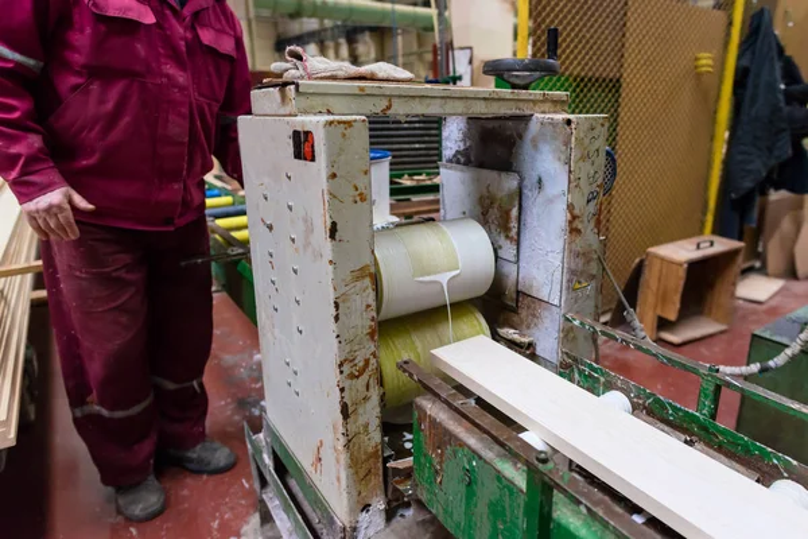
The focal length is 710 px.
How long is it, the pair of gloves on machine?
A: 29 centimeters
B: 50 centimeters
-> A
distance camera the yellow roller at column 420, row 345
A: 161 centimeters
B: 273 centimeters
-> A
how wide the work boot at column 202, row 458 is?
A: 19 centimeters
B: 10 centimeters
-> B
